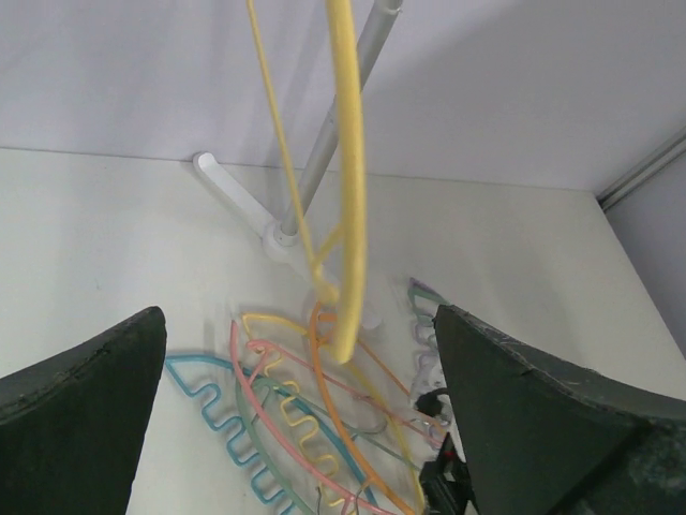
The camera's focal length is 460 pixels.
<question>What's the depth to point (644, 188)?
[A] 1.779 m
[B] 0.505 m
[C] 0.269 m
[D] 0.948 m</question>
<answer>D</answer>
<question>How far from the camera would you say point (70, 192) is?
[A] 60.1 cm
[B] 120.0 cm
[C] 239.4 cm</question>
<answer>A</answer>
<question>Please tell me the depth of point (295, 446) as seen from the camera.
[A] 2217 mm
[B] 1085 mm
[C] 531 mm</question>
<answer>C</answer>
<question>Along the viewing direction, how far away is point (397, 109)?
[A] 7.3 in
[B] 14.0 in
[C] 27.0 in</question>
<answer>C</answer>
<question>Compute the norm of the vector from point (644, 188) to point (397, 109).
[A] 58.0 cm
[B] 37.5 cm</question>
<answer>A</answer>
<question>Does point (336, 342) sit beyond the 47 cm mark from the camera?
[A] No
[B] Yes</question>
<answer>A</answer>
